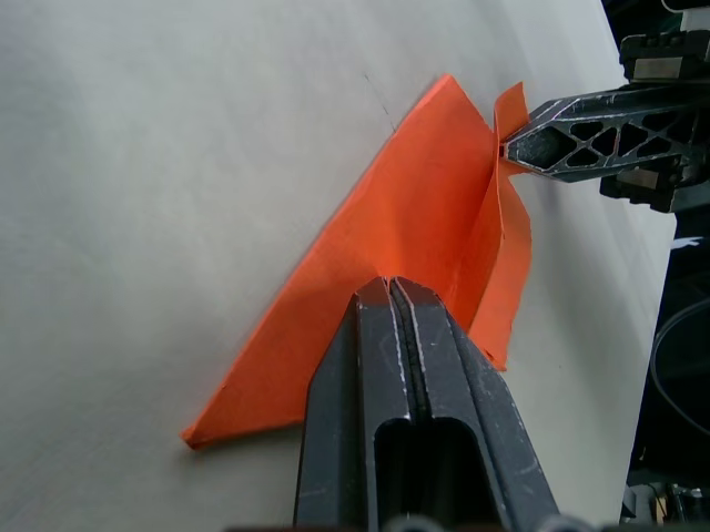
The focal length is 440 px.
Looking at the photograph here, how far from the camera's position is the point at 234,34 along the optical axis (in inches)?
3.83

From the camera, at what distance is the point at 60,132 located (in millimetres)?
69

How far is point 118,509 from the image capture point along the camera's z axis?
0.215ft

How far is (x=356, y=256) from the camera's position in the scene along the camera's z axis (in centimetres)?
9.7

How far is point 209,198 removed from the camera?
84mm

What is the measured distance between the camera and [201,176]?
8.4 cm

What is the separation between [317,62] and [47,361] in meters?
0.091

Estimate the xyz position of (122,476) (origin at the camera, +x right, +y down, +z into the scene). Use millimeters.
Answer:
(-36, 32, 66)

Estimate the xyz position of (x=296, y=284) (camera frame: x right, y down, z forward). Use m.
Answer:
(-0.012, 0.004, 0.088)

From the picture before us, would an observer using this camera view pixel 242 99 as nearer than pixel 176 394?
No

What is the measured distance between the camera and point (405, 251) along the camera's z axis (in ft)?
0.370

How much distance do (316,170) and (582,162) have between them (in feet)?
0.334

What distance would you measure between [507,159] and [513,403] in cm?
10.7

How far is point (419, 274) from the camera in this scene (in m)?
0.114

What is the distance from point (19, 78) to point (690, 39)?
18.2 cm

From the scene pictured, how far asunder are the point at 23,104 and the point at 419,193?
0.296ft

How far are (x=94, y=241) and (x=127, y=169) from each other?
0.014 m

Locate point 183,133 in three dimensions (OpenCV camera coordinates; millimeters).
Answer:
(-33, -25, 84)

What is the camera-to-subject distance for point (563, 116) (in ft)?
0.478

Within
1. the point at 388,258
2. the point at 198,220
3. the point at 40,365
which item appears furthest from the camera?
the point at 388,258

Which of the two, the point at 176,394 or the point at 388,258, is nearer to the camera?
the point at 176,394

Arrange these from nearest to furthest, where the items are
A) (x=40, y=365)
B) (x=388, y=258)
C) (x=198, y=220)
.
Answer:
(x=40, y=365), (x=198, y=220), (x=388, y=258)

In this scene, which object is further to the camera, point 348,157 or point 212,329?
point 348,157
